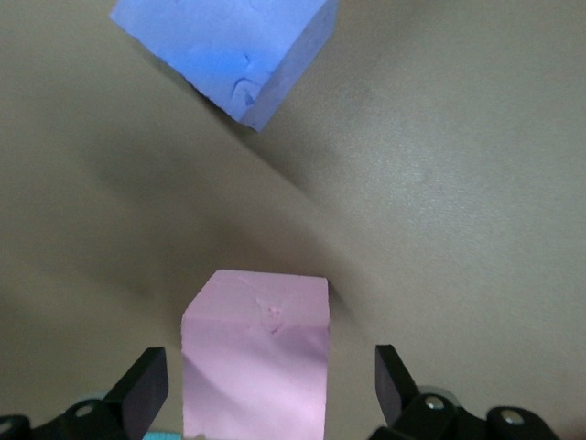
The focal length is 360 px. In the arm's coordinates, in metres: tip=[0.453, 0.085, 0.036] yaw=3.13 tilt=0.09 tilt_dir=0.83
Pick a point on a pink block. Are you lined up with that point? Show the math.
Pink block: pixel (255, 329)
Where the gripper would land: (271, 350)
Error right in the picture: about -0.003 m
Error up in the picture: about 0.022 m
Picture right, in the arm's axes = (cos(yaw), sin(yaw)) = (cos(3.13), sin(3.13)) = (-1.000, 0.012)
Picture up, in the arm's axes = (-sin(yaw), cos(yaw)) = (-0.012, -1.000)
Move = error right * picture right + error up * picture up = -0.003 * (-1.000, 0.012) + 0.022 * (-0.012, -1.000) = (0.003, -0.022) m
Goal = tip + move = (0.453, 0.085) + (0.003, -0.022) = (0.456, 0.063) m
Length of the move = sqrt(0.003^2 + (-0.022)^2) = 0.022 m
Lined up (within 0.02 m)? 0.022 >= 0.02, so no
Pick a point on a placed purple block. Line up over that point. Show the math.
Placed purple block: pixel (243, 50)
Where the gripper would land: (271, 350)
Error right in the picture: about -0.005 m
Error up in the picture: about 0.127 m
Picture right, in the arm's axes = (cos(yaw), sin(yaw)) = (cos(3.13), sin(3.13)) = (-1.000, 0.012)
Picture up, in the arm's axes = (-sin(yaw), cos(yaw)) = (-0.012, -1.000)
Move = error right * picture right + error up * picture up = -0.005 * (-1.000, 0.012) + 0.127 * (-0.012, -1.000) = (0.003, -0.127) m
Goal = tip + move = (0.453, 0.085) + (0.003, -0.127) = (0.456, -0.042) m
Length of the move = sqrt(0.003^2 + (-0.127)^2) = 0.127 m
Lined up before moving (within 0.02 m)? 0.127 >= 0.02, so no
